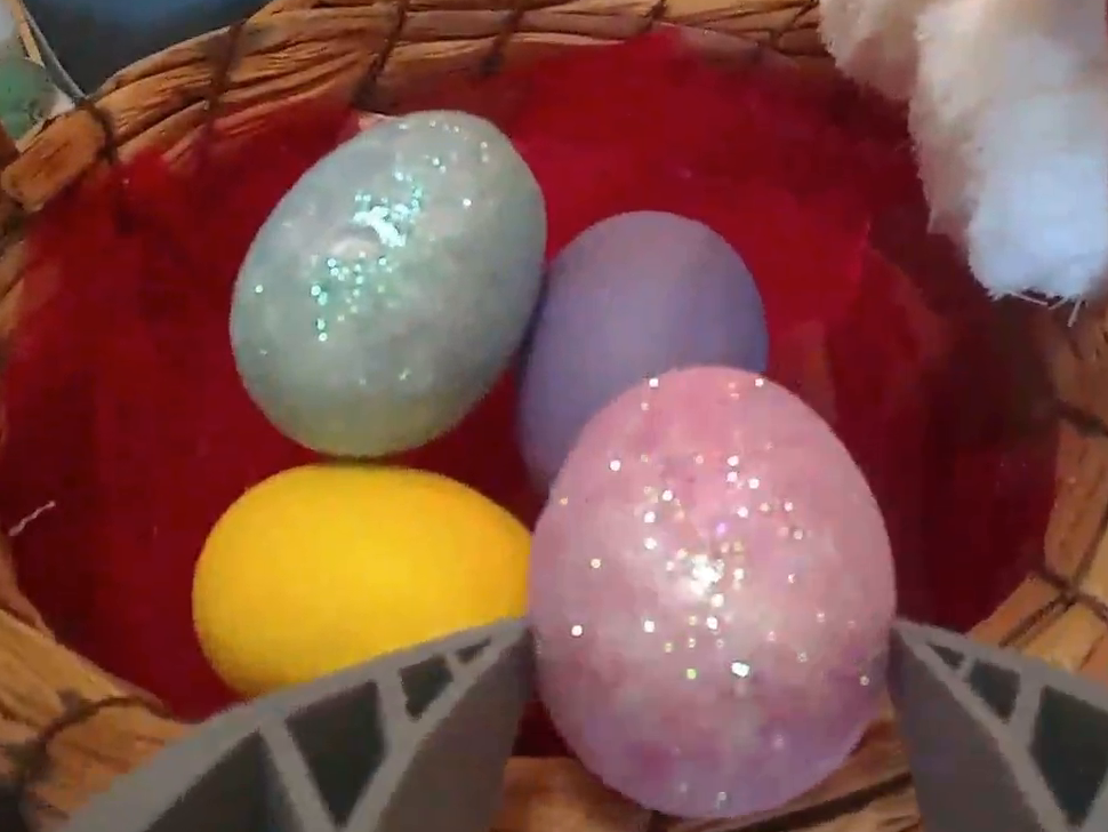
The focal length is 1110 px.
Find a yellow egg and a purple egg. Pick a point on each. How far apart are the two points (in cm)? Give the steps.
Yellow egg: pixel (360, 574), depth ~ 14.5 cm
Purple egg: pixel (647, 308), depth ~ 16.6 cm
Gap across the image ~ 5.2 cm
Depth gap = 16.6 - 14.5 = 2.1 cm
Straight-line distance = sqrt(gap across the image**2 + depth gap**2) = sqrt(5.2**2 + 2.1**2) = 5.6 cm
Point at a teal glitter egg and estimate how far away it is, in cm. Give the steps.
Position in the image: (380, 287)
Edge pixels: (273, 424), (513, 147)
Apparent span = sqrt((513 - 273)**2 + (424 - 147)**2) = 367 px
Actual span ~ 5.2 cm
Depth = focal length * actual span / apparent span = 1110 * 5.2 / 367 = 15.7 cm
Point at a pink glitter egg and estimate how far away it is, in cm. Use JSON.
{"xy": [709, 596], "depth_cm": 12.0}
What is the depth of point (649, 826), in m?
0.12
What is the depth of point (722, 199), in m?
0.24
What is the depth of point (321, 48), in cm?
24.3
